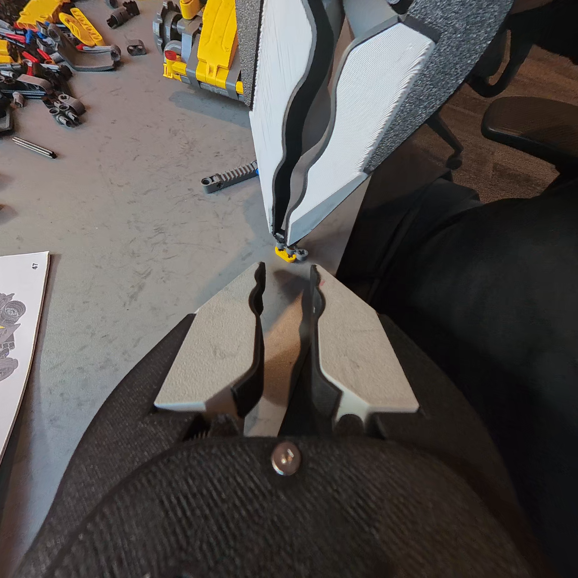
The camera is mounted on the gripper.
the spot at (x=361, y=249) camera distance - 10.8 in.
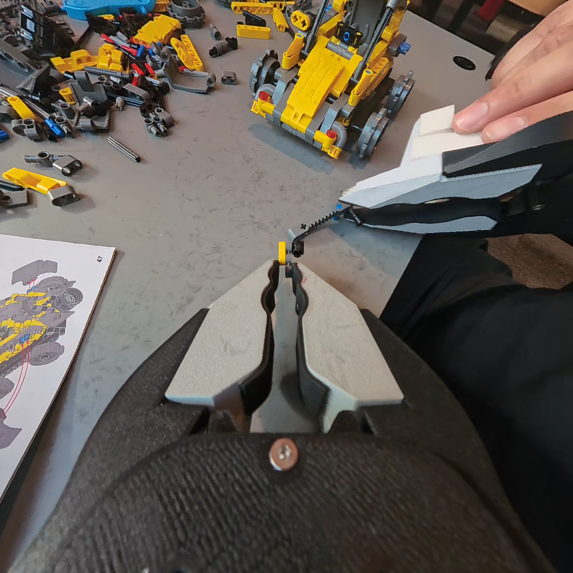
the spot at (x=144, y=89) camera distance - 8.4 in.
